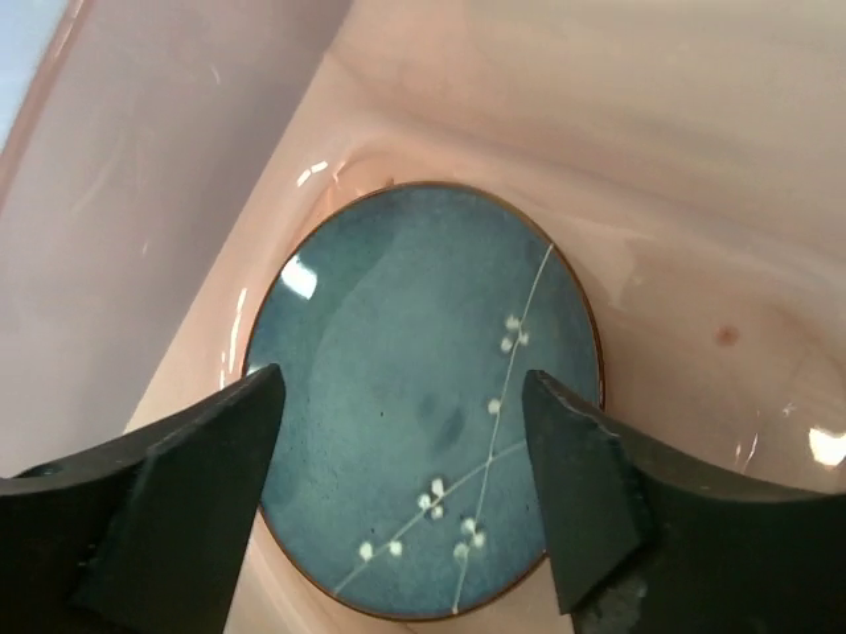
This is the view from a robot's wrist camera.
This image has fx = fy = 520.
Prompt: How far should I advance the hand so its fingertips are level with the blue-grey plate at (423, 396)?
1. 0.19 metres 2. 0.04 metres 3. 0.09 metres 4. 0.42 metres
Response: 2. 0.04 metres

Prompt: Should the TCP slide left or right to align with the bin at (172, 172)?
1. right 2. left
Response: 2. left

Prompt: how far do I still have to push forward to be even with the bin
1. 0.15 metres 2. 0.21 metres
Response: 2. 0.21 metres

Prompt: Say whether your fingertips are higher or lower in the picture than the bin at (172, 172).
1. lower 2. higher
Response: 1. lower

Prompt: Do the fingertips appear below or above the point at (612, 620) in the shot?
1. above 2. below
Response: 1. above

